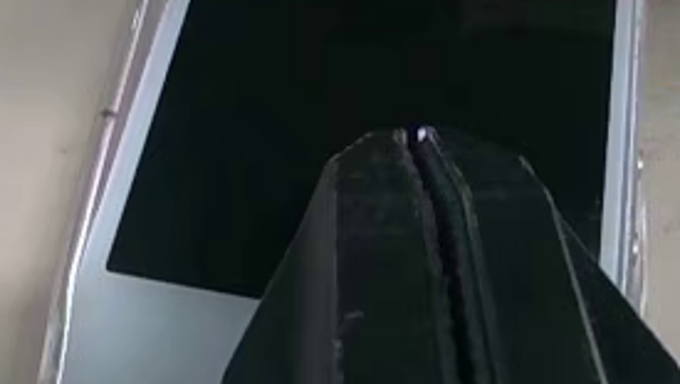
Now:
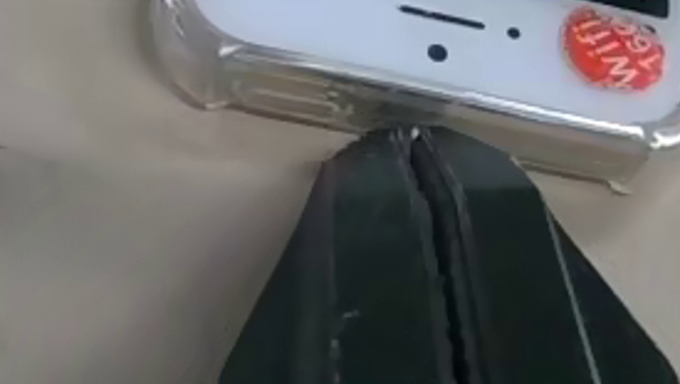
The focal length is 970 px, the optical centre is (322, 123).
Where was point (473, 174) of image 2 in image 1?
on the gripper
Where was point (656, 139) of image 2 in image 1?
out of view
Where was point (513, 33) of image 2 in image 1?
hidden
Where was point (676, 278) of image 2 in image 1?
out of view
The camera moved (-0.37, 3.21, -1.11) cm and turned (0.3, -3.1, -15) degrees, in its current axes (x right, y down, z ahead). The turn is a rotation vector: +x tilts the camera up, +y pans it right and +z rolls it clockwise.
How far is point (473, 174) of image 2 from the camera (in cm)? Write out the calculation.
In image 1: it moves with the camera, so can't triangulate
Depth by eye ≈ 8.9 cm
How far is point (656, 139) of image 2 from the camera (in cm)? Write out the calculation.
In image 1: out of view, so can't triangulate
Depth by eye ≈ 10.2 cm
